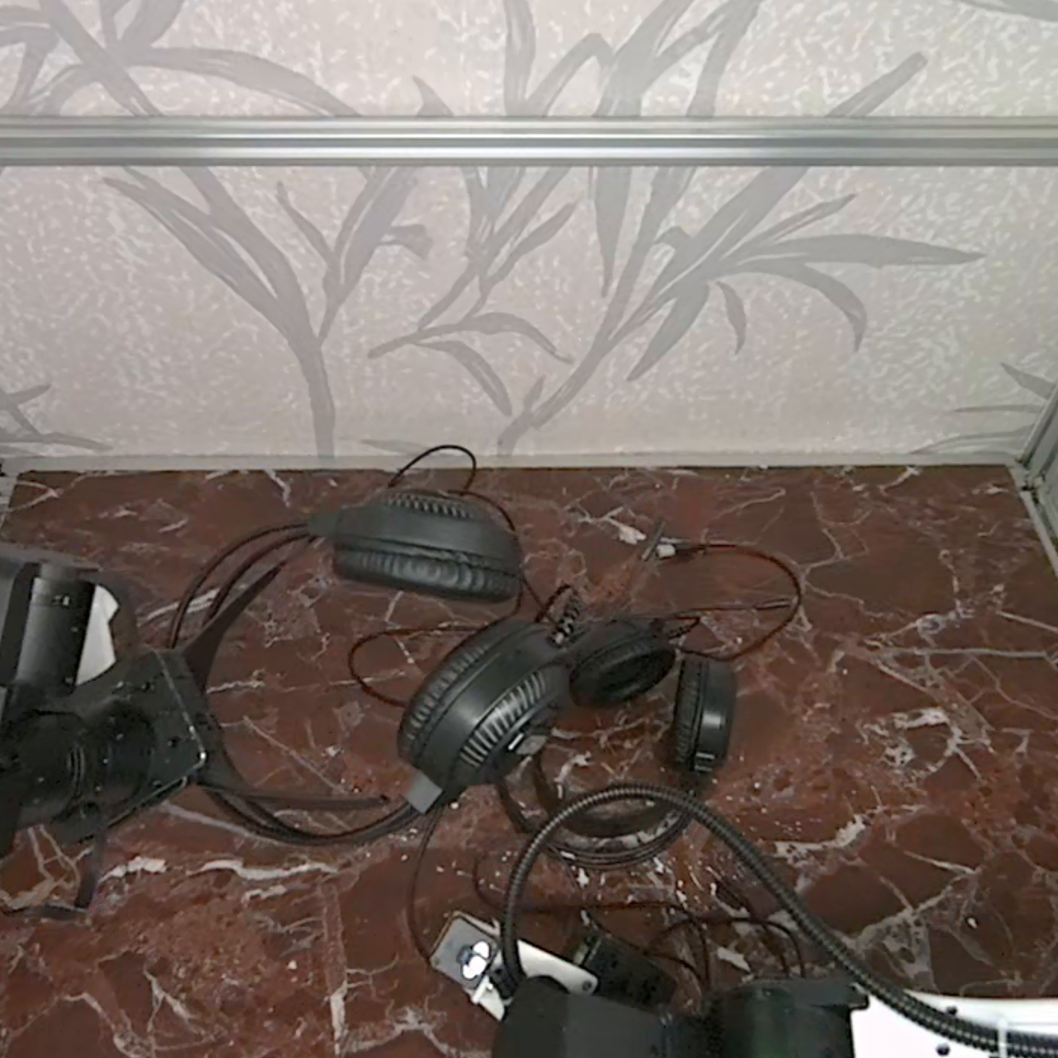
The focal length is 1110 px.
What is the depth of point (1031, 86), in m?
0.957
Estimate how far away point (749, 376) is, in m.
1.200
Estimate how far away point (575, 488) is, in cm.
122.1
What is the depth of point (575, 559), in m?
1.160
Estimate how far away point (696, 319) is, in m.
1.144
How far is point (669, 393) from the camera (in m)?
1.214
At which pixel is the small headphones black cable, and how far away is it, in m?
(666, 550), 1.151 m
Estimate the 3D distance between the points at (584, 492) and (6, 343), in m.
0.626
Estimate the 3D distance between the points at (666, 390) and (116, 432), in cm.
61.3
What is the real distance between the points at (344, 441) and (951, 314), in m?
0.657
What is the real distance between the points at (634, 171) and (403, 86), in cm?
22.3
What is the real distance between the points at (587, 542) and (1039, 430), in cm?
53.1
